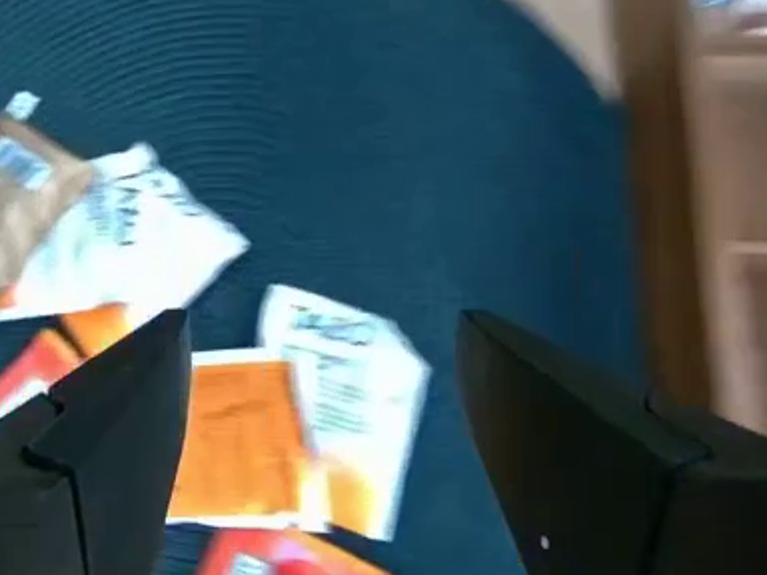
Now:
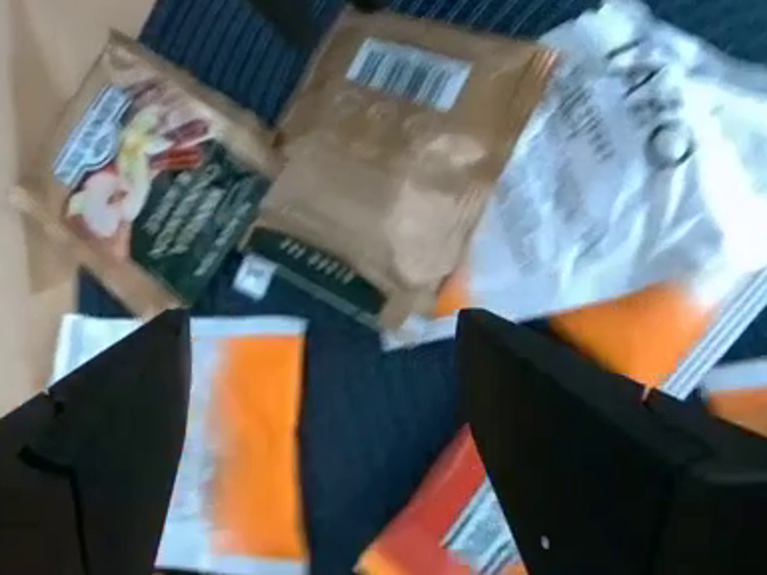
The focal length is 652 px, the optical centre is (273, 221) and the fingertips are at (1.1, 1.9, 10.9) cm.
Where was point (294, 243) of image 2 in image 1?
out of view
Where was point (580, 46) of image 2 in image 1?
[109, 170]
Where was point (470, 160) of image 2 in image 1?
[34, 221]
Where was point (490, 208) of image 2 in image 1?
[37, 250]
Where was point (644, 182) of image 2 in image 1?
[115, 250]
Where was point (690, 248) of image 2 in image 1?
[129, 288]
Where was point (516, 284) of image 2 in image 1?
[43, 295]
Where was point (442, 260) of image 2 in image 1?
[5, 276]
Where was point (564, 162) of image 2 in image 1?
[81, 232]
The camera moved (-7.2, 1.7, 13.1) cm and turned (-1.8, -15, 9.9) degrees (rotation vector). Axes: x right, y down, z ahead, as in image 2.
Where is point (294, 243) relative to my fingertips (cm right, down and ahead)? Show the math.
Match in image 1: out of view, so can't triangulate
Depth ≈ 17.3 cm
Right of the camera = (x − centre x) × depth ÷ focal length = (294 − 273) × 17.3 ÷ 652 = 0.6 cm
Down from the camera = (y − centre y) × depth ÷ focal length = (243 − 221) × 17.3 ÷ 652 = 0.6 cm
From the fingertips = (right, down, depth) − fingertips = (0.6, 0.6, 17.3) − (1.1, 1.9, 10.9) = (-0.5, -1.3, 6.4) cm
Between the fingers? no
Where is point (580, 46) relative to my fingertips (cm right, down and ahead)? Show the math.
Match in image 1: (109, 170)
Lens distortion: small
Corrected for the turn = (109, 170) rotated by (1.8, 15, -9.9) degrees = (274, 165)
Shift in x = 274 − 580 = -306 px
Pixels from centre = 274 − 273 = 1 px
Depth = (focal length × move right − pixels from centre × move ahead) ÷ shift = (652 × (-7.2) − 1 × 13.1) ÷ (-306) = (-4694.4 − 13.1) ÷ (-306) = -4707.5 ÷ (-306) = 15.4 cm
Right of the camera = (x − centre x) × depth ÷ focal length = (580 − 273) × 15.4 ÷ 652 = 7.3 cm
Down from the camera = (y − centre y) × depth ÷ focal length = (46 − 221) × 15.4 ÷ 652 = -4.1 cm
From the fingertips = (right, down, depth) − fingertips = (7.3, -4.1, 15.4) − (1.1, 1.9, 10.9) = (6.2, -6.0, 4.5) cm
Between the fingers? no
